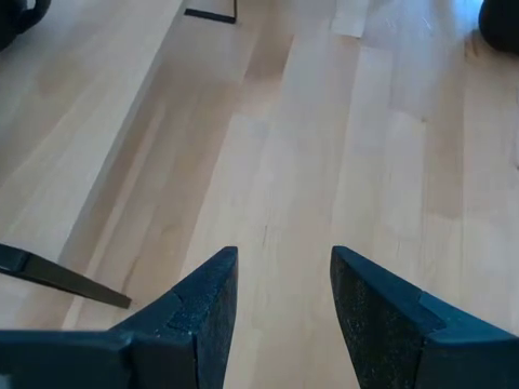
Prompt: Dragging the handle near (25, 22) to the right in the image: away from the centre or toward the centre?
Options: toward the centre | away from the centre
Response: toward the centre

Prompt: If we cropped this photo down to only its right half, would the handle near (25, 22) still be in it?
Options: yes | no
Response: no

